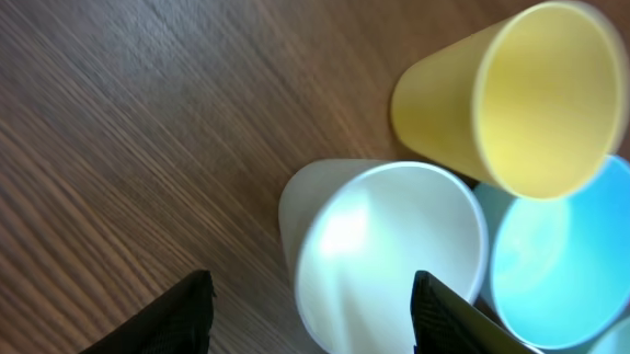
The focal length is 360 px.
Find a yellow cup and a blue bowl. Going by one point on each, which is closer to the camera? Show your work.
Yellow cup: at (512, 102), depth ~ 18.2 cm
Blue bowl: at (572, 241), depth ~ 25.1 cm
Compare the depths: 18.2 < 25.1
Closer: yellow cup
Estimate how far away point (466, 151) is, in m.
0.142
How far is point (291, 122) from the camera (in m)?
0.197
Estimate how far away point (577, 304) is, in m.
0.229
